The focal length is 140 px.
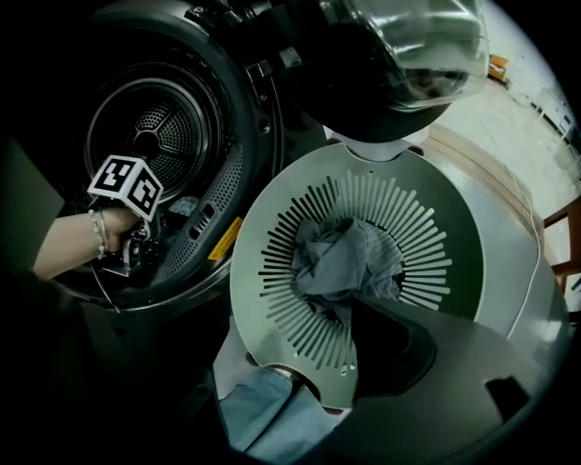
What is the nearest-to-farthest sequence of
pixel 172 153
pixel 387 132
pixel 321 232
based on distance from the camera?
pixel 387 132, pixel 321 232, pixel 172 153

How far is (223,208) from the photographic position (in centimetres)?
21.6

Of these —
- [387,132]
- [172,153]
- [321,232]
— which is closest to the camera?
[387,132]

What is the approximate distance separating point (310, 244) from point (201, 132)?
540mm

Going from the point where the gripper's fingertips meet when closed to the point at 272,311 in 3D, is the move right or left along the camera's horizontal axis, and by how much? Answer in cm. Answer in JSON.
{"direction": "left", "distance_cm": 2.7}

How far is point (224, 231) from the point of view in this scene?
227mm

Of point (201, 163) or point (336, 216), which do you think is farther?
point (201, 163)

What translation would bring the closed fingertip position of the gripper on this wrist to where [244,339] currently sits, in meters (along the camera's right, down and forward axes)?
(-0.056, 0.095, 0.045)

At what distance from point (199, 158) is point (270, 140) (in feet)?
1.358

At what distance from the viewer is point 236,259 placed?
200 mm

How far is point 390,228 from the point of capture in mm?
293

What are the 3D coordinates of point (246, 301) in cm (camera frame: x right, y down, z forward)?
(-7.1, 11.2, 19.7)

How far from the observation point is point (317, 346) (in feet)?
0.675

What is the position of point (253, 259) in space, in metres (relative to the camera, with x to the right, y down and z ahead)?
(-0.066, 0.052, 0.234)

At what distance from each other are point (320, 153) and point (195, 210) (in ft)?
0.770

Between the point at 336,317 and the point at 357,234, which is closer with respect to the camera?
the point at 357,234

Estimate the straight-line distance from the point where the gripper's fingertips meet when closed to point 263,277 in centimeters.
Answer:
15.5

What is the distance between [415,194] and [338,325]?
32.8 centimetres

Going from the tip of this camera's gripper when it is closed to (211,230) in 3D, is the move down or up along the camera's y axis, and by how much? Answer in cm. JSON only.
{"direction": "up", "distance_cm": 5.3}

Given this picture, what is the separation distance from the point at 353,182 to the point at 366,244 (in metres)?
0.133

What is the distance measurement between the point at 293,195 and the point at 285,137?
10.2cm

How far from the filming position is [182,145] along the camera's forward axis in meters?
0.385

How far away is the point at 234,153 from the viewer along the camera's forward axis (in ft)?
0.648

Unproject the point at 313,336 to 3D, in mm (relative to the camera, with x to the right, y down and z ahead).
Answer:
(45, 213, 232)

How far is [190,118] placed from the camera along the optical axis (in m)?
0.343

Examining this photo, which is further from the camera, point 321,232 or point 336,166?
point 321,232

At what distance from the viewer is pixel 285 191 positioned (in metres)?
0.233
